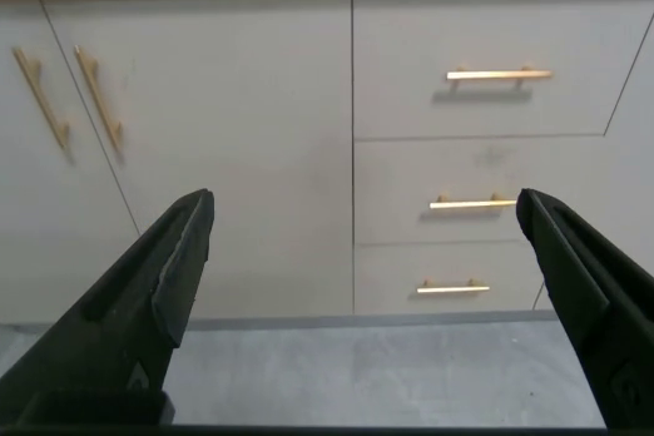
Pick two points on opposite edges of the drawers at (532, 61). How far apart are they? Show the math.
True size ≈ 37.7 cm
Edges: (356, 65), (633, 60)
Size in the image = √((633 - 356)² + (65 - 60)²) = 277 px
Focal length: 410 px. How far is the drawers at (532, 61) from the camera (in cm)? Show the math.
Depth = focal length · true size / size in the image = 410 · 37.7 / 277 = 55.8 cm
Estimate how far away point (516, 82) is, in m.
0.565
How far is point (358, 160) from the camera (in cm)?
63.3
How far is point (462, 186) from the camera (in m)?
0.668
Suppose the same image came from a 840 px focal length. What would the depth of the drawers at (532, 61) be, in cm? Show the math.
Depth = focal length · true size / size in the image = 840 · 37.7 / 277 = 114.3 cm
